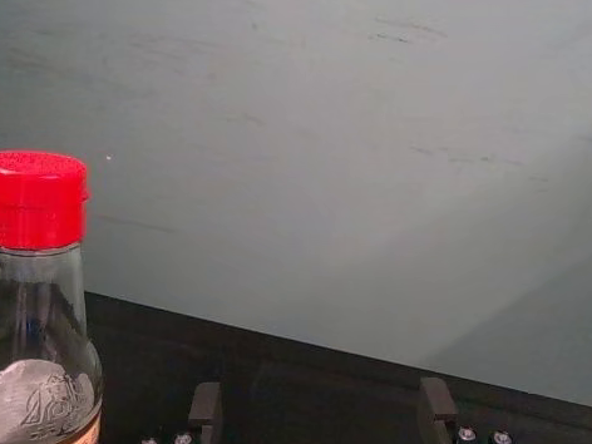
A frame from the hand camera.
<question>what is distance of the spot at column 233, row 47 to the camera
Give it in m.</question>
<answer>0.629 metres</answer>
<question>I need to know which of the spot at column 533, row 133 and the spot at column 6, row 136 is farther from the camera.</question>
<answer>the spot at column 6, row 136</answer>
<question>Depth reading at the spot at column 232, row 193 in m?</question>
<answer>0.701 metres</answer>
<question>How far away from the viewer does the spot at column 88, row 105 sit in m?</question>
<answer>0.683 metres</answer>
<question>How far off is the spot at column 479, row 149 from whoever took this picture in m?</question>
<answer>0.637 metres</answer>
